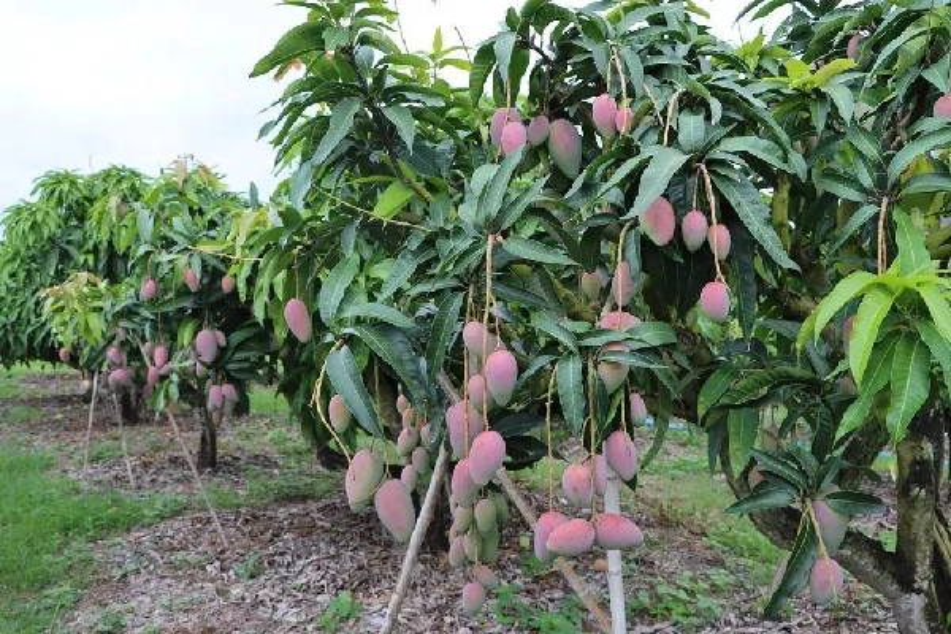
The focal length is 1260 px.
How far away does the green leaf located at (907, 384) sit from the point where this was shot in metres? -> 2.31
How far apart, point to point, are the surface at (611, 341) and the green leaf located at (907, 384) in metres? -> 0.55
The surface at (585, 81) or the surface at (611, 341), farther from camera? -> surface at (585, 81)
In the actual world, the surface at (585, 81) is how far from the red-blushed mango located at (363, 479) in metres? -> 1.02
How far does the red-blushed mango located at (363, 479) lie from the point of view of this shot in metres? -> 2.62
Distance, the surface at (412, 517) to the surface at (839, 390) in metres? -> 0.98
Estimate the distance between the camera and the surface at (839, 390). (in metres) -> 2.77
Depth estimate for the surface at (412, 517), please. (in metres) -> 2.69
